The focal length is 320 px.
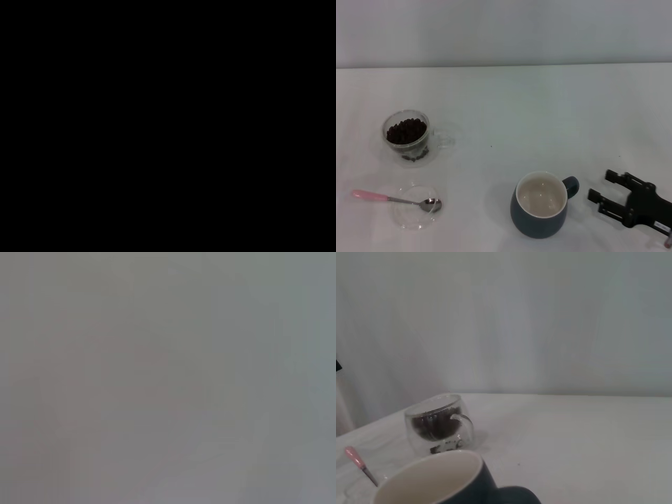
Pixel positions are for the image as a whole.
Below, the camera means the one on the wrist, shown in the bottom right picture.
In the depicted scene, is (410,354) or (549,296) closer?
(549,296)

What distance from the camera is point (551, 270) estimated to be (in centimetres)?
53.8

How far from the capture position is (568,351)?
59.2 cm

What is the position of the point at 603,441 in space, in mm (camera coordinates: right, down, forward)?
(130, 84, 431)

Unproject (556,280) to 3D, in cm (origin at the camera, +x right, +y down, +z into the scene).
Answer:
(8.2, -16.7, 54.1)

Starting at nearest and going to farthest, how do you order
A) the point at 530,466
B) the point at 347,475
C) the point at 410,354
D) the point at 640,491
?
the point at 640,491
the point at 530,466
the point at 347,475
the point at 410,354

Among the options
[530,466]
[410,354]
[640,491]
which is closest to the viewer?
[640,491]

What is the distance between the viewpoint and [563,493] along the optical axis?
1.110ft

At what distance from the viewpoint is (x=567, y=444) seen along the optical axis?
0.44 metres

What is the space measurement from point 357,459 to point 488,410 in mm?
252

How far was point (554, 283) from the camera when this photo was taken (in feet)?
1.79

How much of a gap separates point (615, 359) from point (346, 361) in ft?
3.12

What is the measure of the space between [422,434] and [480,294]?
33.3 centimetres

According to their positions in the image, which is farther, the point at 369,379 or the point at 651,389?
the point at 369,379

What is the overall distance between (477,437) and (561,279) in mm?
299

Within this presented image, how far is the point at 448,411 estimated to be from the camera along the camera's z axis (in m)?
0.47

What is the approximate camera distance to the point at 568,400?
0.60m

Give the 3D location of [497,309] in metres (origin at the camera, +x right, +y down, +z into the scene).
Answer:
(-0.020, -0.142, 0.654)

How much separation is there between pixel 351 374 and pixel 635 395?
99.0 cm

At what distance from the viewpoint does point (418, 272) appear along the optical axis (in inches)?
29.66

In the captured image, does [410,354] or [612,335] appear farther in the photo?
[410,354]

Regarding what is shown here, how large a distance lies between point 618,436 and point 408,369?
673 mm

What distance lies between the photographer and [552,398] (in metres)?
0.63
